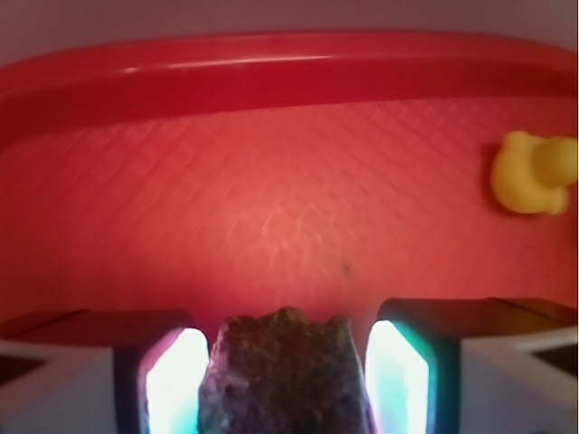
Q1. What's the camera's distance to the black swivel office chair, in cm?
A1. Not in this picture

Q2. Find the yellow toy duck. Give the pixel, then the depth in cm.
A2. 531,173, 10.3 cm

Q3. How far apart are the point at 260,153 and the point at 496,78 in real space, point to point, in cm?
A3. 10.5

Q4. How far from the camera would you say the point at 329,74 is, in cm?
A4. 10.2

